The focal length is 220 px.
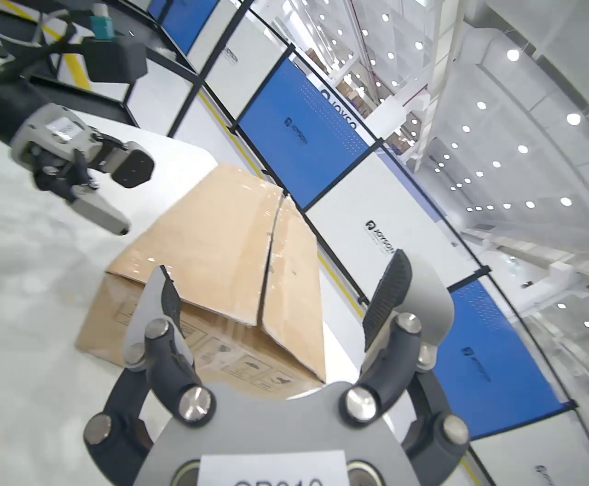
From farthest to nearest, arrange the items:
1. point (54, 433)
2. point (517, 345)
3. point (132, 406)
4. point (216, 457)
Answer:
point (517, 345)
point (54, 433)
point (132, 406)
point (216, 457)

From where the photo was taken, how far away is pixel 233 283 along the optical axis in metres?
0.216

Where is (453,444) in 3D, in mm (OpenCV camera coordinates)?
(48, 56, 61)

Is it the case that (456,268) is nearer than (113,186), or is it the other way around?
(113,186)

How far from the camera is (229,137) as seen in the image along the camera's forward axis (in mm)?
2428

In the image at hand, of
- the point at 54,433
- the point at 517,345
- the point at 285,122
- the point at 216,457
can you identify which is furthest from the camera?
the point at 285,122

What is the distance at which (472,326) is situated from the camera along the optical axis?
1.979 metres

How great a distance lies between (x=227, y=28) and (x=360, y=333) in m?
2.150

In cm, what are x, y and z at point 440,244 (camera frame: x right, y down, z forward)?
(139.4, -2.4, 202.0)

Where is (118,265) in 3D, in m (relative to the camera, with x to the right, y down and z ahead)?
(-0.134, 0.014, 0.173)

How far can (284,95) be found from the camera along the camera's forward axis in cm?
244.8

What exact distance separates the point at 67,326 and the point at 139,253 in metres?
0.155

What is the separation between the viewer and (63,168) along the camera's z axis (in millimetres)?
180

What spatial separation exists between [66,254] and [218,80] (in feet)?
11.269

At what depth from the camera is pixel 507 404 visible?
1892 millimetres

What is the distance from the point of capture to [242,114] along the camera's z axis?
2.766m

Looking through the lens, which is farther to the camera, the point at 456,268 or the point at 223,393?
the point at 456,268

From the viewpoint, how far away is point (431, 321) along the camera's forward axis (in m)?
0.082

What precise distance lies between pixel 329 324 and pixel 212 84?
330.0 cm

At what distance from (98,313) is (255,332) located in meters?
0.144

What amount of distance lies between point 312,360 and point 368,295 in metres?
2.380

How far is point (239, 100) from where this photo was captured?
274.0 centimetres

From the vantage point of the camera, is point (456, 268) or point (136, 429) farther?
point (456, 268)
